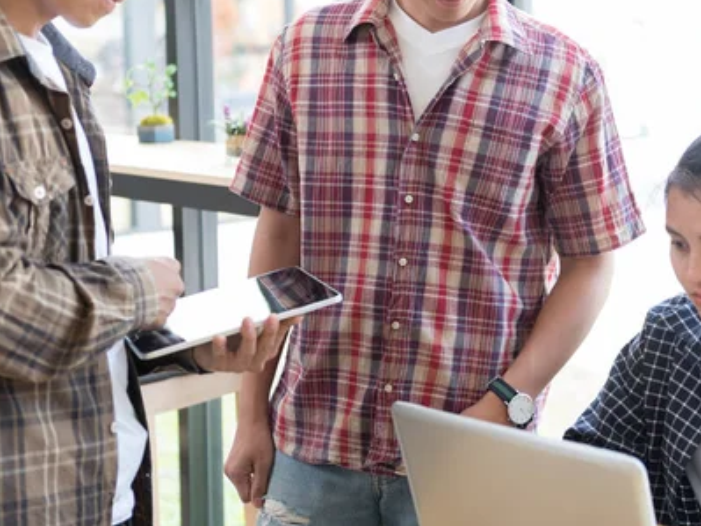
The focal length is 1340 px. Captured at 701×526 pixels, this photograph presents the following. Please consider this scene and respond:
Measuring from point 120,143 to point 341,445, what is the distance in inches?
74.6

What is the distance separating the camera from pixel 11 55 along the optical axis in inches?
52.3

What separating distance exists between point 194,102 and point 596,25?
4.29 feet

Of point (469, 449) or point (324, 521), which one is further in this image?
point (324, 521)

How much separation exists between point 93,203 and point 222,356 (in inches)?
9.4

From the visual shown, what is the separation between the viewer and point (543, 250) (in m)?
1.78

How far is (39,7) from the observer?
1402mm

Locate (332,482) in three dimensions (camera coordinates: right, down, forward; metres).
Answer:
(-0.02, 0.29, 1.77)

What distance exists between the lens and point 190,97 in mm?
3500

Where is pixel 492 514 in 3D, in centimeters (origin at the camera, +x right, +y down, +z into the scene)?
(15, 26, 137)

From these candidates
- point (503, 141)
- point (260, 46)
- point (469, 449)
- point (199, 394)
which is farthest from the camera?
point (260, 46)

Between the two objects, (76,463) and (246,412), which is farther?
(246,412)

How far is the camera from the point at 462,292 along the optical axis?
1.73 meters

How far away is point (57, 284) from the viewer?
1.28 m

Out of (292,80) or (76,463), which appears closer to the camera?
(76,463)

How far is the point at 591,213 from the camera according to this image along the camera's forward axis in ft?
5.66

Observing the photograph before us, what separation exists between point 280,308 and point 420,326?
28cm

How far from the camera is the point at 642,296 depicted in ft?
8.21

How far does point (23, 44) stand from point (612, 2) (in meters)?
1.41

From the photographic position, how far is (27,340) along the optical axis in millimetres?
1256

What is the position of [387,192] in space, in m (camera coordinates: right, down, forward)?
(0.05, -0.09, 1.74)

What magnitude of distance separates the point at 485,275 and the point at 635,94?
2.96 ft

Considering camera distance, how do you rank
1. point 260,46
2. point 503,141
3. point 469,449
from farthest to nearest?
point 260,46, point 503,141, point 469,449
